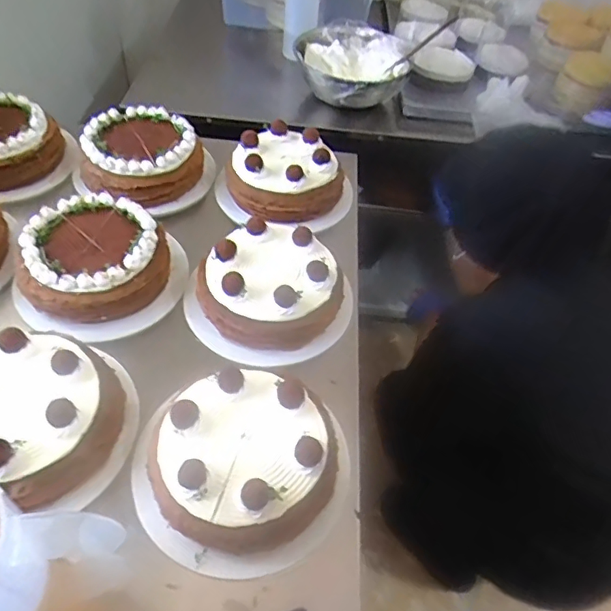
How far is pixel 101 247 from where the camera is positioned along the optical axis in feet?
2.081

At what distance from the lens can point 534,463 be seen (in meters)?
0.815

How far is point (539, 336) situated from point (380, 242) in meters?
0.488

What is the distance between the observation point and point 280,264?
0.651m

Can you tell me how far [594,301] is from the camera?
3.438ft

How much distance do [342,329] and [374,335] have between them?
0.941m

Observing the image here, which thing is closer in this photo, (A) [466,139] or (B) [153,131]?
(B) [153,131]

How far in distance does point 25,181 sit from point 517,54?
1.077m

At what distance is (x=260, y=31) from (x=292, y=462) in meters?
1.112

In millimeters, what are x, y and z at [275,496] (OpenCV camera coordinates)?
(-26, 164, 445)

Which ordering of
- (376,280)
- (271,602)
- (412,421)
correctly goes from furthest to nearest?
1. (376,280)
2. (412,421)
3. (271,602)

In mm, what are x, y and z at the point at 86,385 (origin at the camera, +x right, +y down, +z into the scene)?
(-215, 79, 508)

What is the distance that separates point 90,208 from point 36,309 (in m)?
0.148

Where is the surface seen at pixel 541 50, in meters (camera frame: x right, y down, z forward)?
(0.552, -0.597, 1.209)

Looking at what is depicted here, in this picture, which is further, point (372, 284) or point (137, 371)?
point (372, 284)

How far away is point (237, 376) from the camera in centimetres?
51.5

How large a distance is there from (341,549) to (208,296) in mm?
307

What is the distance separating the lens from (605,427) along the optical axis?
1.302 m

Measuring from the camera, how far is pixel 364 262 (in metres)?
1.504

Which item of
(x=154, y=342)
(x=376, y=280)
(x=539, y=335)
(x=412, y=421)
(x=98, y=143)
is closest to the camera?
(x=154, y=342)

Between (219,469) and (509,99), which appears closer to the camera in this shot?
(219,469)

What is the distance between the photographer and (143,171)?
0.732 meters

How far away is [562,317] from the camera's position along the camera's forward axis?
3.642ft
